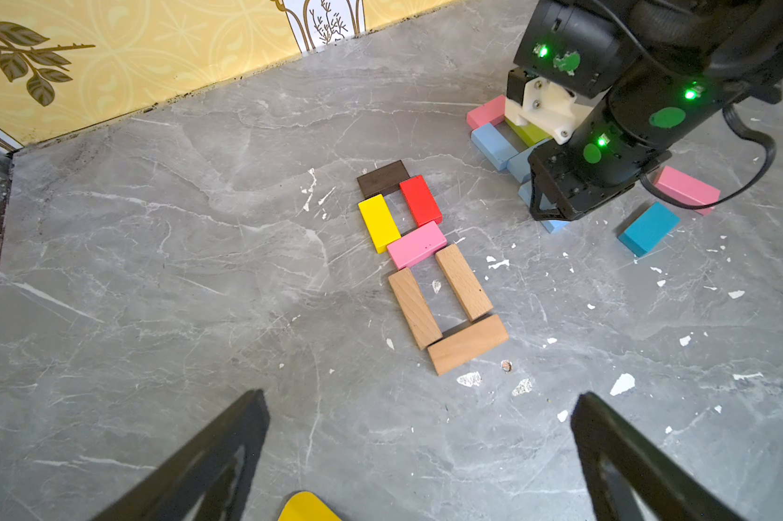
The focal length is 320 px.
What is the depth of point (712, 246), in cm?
33.7
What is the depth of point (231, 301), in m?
0.336
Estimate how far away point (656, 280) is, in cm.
32.3
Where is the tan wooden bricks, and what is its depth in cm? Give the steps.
Location: (463, 279)
Endpoints: (444, 248), (482, 315)
Apparent size = √((482 − 444)² + (315 − 248)²) = 77 px
Actual size ≈ 7.4 cm
Distance from the camera = focal length × actual size / apparent size = 320 × 7.4 / 77 = 30.8 cm
